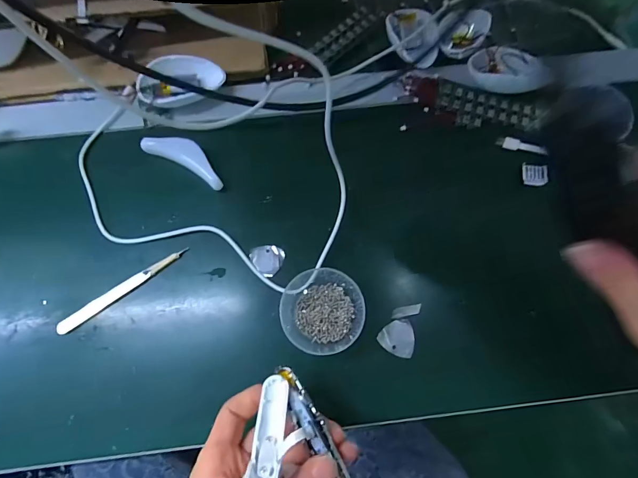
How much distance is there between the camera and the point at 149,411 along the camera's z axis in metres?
0.300

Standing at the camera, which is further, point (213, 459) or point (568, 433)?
point (568, 433)

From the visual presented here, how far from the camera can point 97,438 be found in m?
0.289

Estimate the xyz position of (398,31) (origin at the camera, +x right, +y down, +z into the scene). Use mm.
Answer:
(86, -225, 394)

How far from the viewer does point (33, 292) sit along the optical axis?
319 millimetres

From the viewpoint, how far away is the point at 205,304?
32.2 centimetres

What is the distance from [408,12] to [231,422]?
1.430ft

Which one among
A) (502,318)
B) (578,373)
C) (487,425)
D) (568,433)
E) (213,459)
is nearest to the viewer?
(213,459)

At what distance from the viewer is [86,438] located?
0.288 metres

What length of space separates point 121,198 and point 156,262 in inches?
2.86

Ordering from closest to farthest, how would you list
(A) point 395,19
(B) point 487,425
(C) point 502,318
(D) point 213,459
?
(D) point 213,459, (C) point 502,318, (A) point 395,19, (B) point 487,425

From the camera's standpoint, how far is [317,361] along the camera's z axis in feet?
1.012

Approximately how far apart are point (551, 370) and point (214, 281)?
0.976 feet

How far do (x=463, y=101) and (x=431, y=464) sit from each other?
1.323ft

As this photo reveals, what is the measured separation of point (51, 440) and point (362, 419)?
0.839 feet

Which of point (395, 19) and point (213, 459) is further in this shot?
point (395, 19)

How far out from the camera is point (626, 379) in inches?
10.61

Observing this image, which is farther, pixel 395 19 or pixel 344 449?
pixel 395 19

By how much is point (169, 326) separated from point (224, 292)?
5.6 centimetres

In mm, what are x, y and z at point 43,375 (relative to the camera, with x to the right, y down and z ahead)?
(-237, 117, 303)

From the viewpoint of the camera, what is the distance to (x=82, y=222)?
13.14 inches

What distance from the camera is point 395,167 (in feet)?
1.266

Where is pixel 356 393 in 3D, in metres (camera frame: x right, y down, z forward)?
(0.033, 0.133, 0.313)
